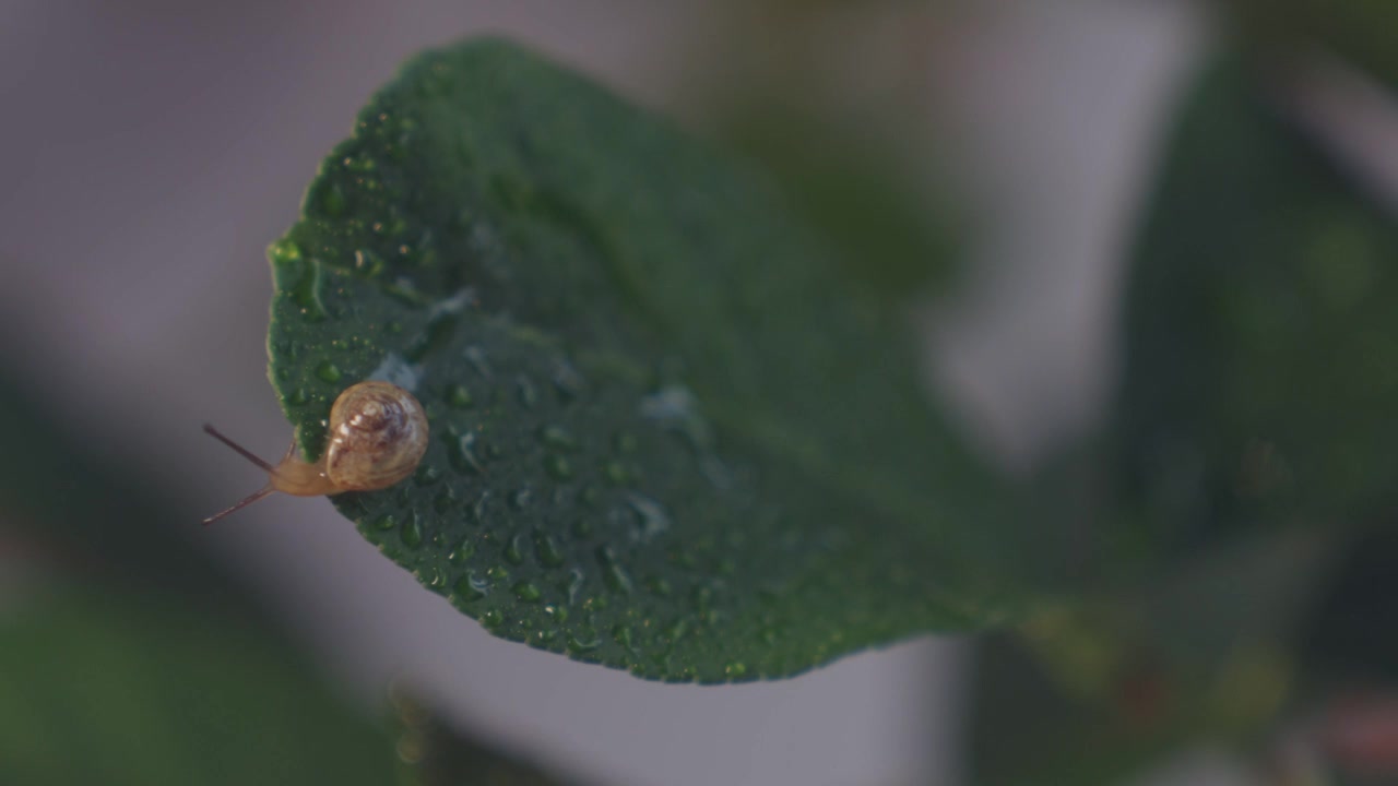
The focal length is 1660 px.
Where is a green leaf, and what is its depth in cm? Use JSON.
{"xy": [623, 388], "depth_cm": 8.4}
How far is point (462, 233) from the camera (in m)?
0.078
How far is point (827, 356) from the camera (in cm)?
10.3
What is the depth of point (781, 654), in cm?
7.7
